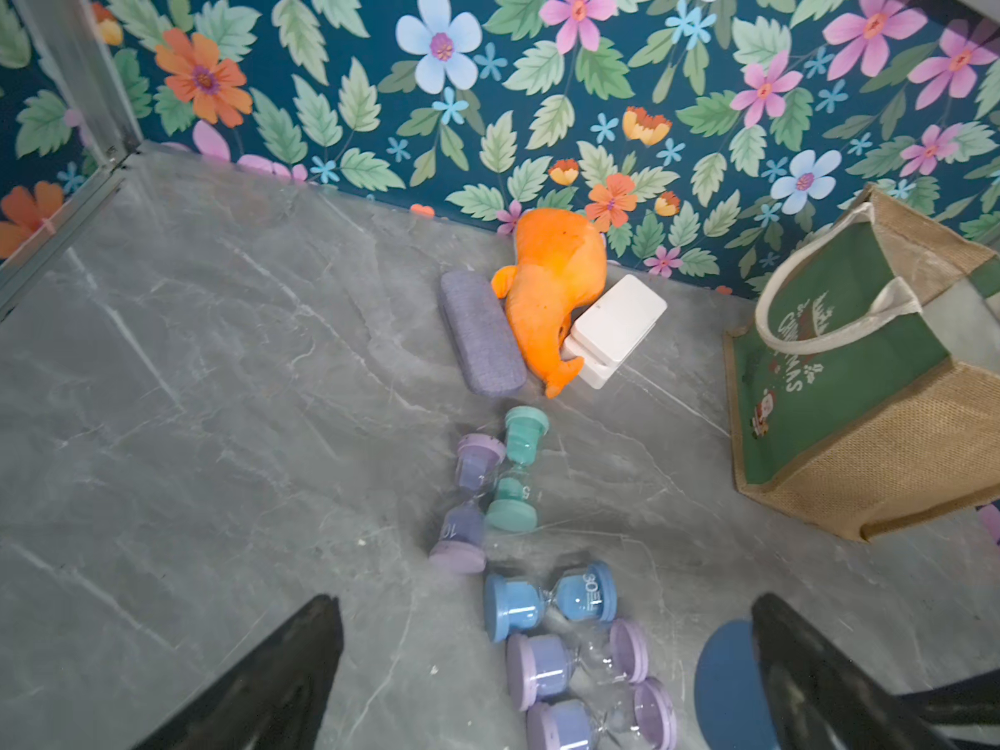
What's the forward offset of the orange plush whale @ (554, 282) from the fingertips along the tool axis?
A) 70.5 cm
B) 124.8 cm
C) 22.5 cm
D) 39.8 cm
D

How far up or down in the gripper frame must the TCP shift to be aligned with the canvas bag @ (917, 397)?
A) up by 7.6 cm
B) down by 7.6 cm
B

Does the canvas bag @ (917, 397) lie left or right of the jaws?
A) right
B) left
A

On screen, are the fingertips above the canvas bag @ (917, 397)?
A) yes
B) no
B

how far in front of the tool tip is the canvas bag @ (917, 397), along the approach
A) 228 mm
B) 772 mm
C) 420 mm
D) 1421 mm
A

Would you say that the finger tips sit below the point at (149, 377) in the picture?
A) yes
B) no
A

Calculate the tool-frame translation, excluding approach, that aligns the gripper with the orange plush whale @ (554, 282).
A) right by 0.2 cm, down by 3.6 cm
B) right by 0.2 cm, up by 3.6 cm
A

